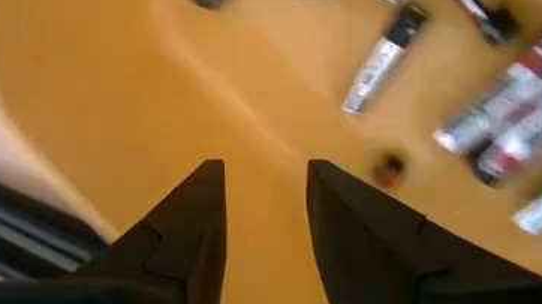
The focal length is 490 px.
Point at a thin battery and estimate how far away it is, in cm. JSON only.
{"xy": [388, 53], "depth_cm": 16.1}
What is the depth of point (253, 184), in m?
0.194
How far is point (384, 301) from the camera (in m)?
0.069
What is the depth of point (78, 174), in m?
0.159
